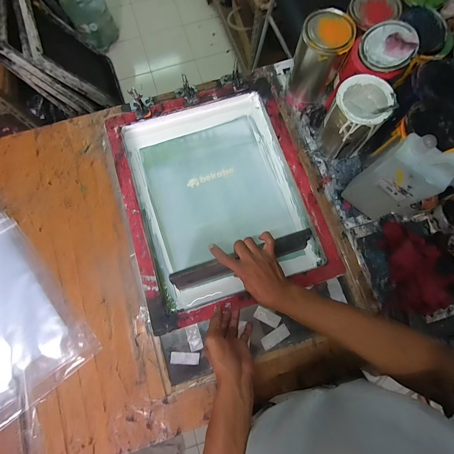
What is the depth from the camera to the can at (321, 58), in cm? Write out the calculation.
Edge pixels: (342, 11), (290, 94)
Physical size across the line of sight ≈ 22.9 cm
Size in the image = √((342 - 290)² + (94 - 11)²) = 98 px
Focal length ≈ 250 px
Distance from the camera = focal length · physical size / size in the image = 250 · 22.9 / 98 = 58.4 cm
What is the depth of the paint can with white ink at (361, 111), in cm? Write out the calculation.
Edge pixels: (386, 81), (322, 153)
Physical size across the line of sight ≈ 21.4 cm
Size in the image = √((386 - 322)² + (153 - 81)²) = 96 px
Distance from the camera = focal length · physical size / size in the image = 250 · 21.4 / 96 = 55.7 cm
